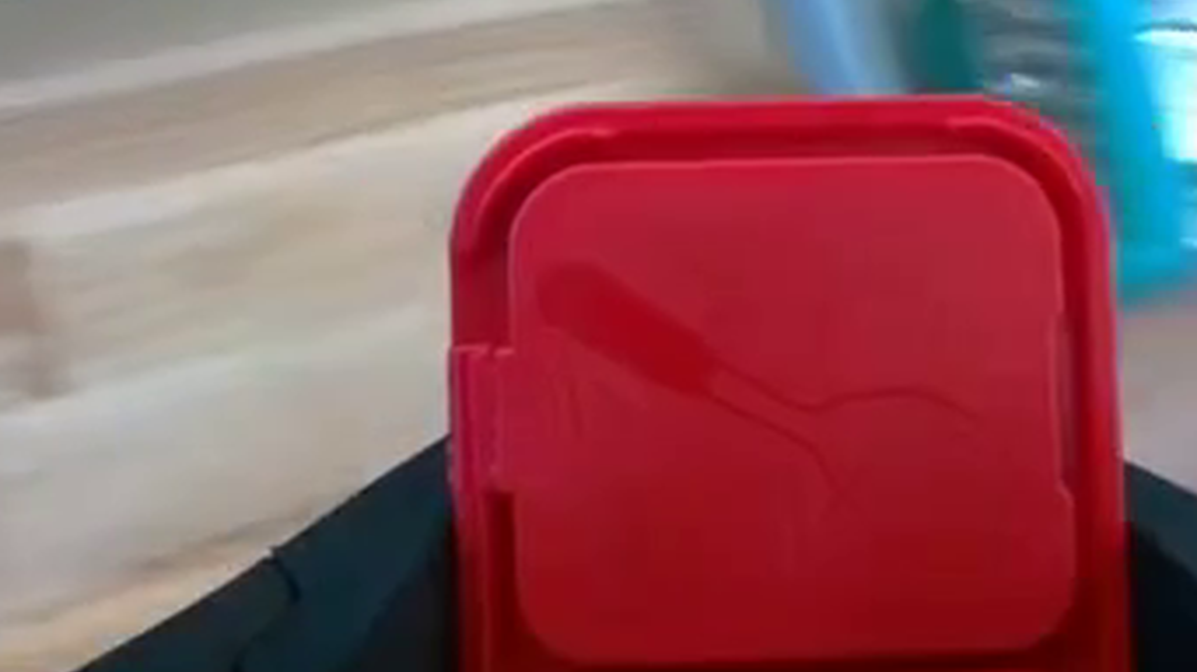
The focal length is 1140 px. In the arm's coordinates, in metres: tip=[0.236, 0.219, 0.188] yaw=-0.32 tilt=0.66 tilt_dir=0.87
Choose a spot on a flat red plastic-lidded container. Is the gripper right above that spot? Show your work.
Flat red plastic-lidded container: pixel (782, 467)
Where the gripper would land: (761, 464)
Gap right in the image ≈ -0.011 m
Gap up in the image ≈ -0.004 m
Image right, in the arm's axes = (cos(yaw), sin(yaw)) = (cos(-0.32), sin(-0.32)) = (0.949, -0.315)
Image up, in the arm's axes = (-sin(yaw), cos(yaw)) = (0.315, 0.949)
Move = gap right × image right + gap up × image up = -0.011 × (0.949, -0.315) + (-0.004) × (0.315, 0.949) = (-0.012, 0.000) m
Goal = tip + move = (0.236, 0.219) + (-0.012, 0.000) = (0.224, 0.219) m
Length of the move = √((-0.012)² + 0.000²) = 0.012 m
Lined up (within 0.02 m)? 0.012 < 0.02, so yes
